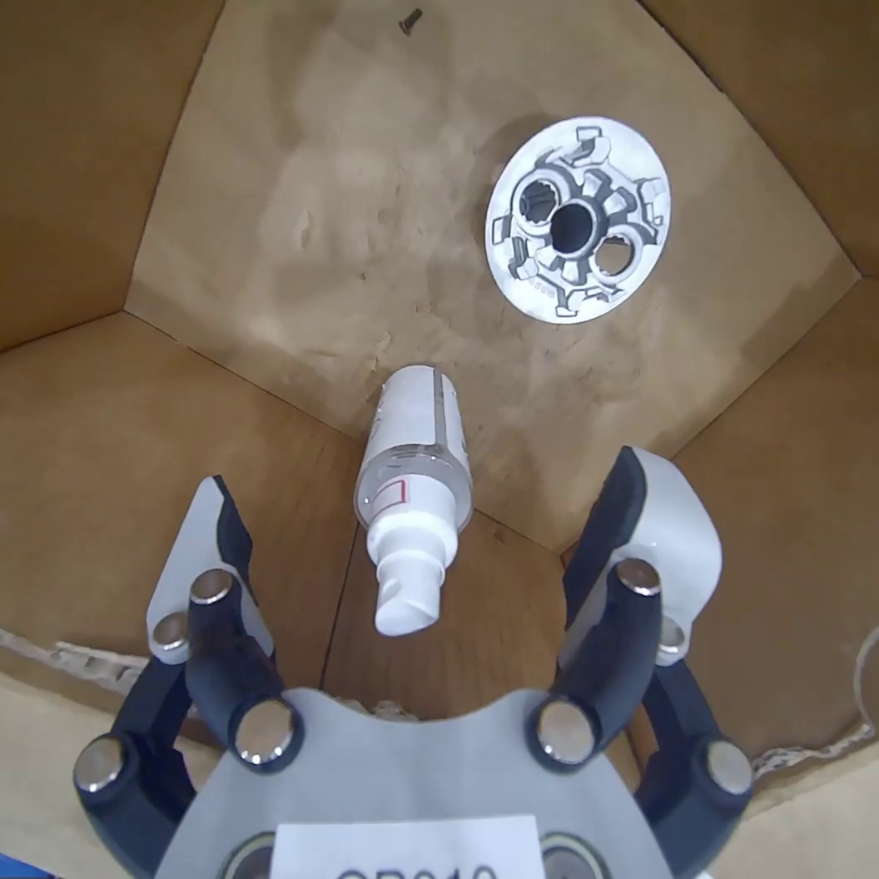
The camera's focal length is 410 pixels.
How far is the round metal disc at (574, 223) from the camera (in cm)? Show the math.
Physical span ≈ 8.1 cm
Endpoints: (521, 310), (633, 130)
Apparent span = sqrt((633 - 521)^2 + (310 - 130)^2) = 212 px
Distance from the camera = focal length * physical span / apparent span = 410 * 8.1 / 212 = 15.7 cm
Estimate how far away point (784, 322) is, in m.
0.196
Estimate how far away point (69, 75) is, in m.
0.102
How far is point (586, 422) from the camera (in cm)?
22.4
